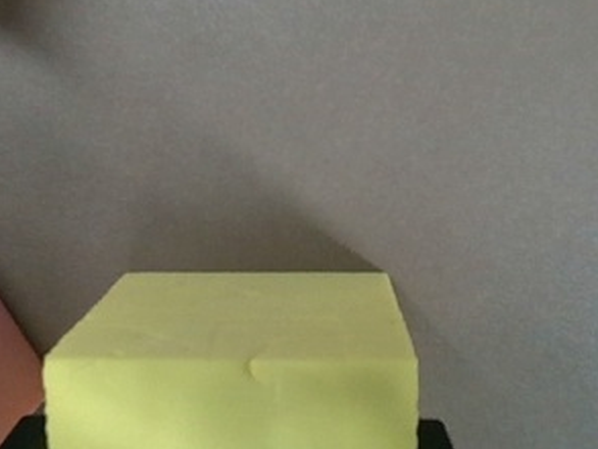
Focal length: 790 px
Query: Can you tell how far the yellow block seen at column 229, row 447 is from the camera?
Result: ~13.2 cm
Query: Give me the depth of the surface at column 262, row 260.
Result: ~19.0 cm
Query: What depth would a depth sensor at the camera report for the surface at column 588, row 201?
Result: ~18.5 cm
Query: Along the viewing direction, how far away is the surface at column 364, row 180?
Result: ~18.6 cm
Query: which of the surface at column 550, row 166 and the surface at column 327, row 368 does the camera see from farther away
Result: the surface at column 550, row 166
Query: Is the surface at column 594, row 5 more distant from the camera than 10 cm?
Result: yes
